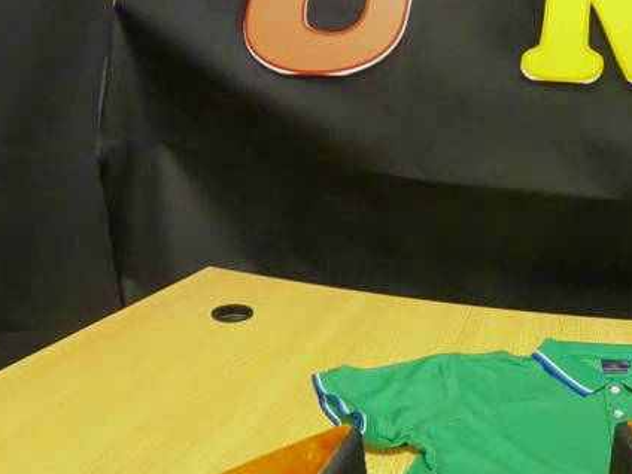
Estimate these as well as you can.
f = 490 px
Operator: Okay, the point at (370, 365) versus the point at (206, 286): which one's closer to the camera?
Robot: The point at (370, 365)
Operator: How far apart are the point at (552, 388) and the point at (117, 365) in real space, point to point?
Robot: Approx. 46.3 cm
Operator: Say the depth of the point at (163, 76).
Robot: Approx. 76.8 cm
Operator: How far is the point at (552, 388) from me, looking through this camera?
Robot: Approx. 38.9 cm
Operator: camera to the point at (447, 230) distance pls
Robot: Approx. 63.3 cm
